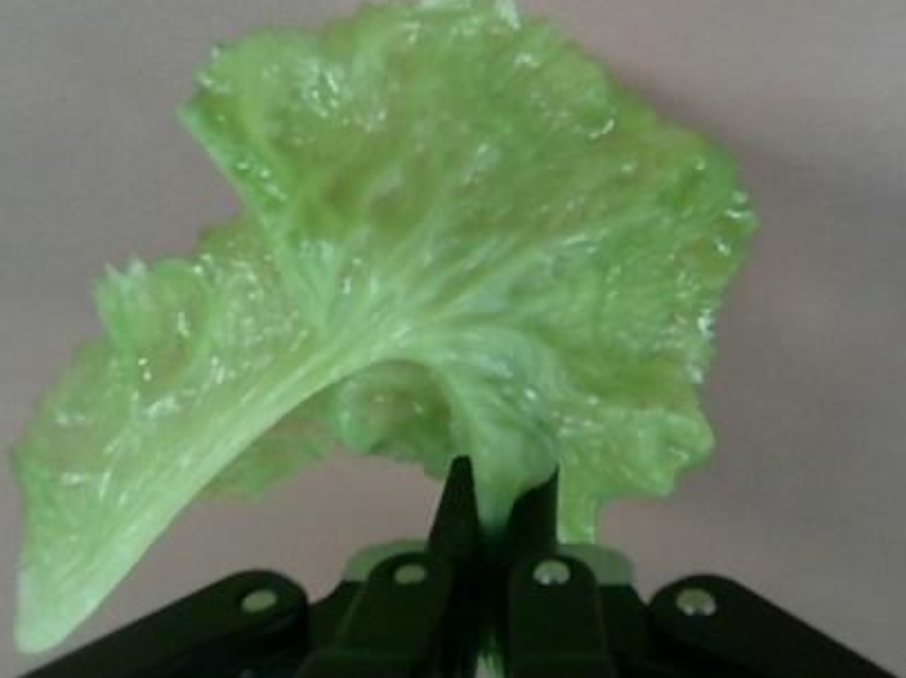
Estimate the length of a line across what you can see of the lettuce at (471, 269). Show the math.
True size ≈ 12.1 cm
Endpoints: (79, 347), (751, 214)
Size in the image = sqrt((751 - 79)^2 + (347 - 214)^2) = 685 px
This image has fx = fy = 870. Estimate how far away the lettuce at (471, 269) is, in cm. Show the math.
Distance = focal length * true size / size in the image = 870 * 12.1 / 685 = 15.4 cm
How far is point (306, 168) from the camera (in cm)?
14.3
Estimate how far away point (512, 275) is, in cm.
14.1
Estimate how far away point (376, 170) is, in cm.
14.2
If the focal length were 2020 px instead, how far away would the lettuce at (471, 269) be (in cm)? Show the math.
Distance = focal length * true size / size in the image = 2020 * 12.1 / 685 = 35.7 cm
